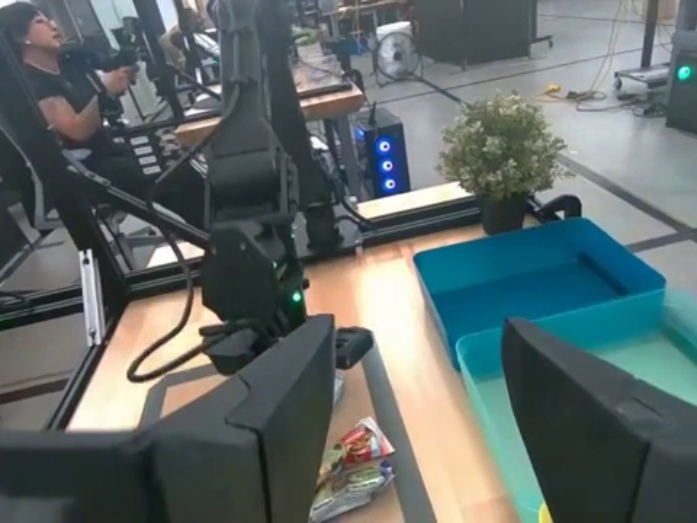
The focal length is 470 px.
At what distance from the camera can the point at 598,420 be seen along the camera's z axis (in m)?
0.064

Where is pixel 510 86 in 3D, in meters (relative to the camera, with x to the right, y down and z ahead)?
(1.619, -1.749, 4.560)

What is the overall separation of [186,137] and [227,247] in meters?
1.717

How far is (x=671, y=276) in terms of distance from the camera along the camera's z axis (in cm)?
182.5

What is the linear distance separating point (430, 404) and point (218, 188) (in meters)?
0.311

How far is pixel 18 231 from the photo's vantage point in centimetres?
353.8

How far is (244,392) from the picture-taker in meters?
0.069

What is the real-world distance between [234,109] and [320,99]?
5.317 feet

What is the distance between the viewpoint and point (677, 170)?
258.0 cm

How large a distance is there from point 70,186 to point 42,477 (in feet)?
2.598

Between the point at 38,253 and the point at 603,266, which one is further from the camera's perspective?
the point at 38,253

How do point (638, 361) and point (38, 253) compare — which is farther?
point (38, 253)

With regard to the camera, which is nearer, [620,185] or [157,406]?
[157,406]

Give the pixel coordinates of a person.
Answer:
[42,66]

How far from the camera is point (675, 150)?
2822 mm

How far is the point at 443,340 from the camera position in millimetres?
567

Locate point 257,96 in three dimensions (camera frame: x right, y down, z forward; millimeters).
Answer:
(-88, -160, 457)

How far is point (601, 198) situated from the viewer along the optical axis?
8.139ft
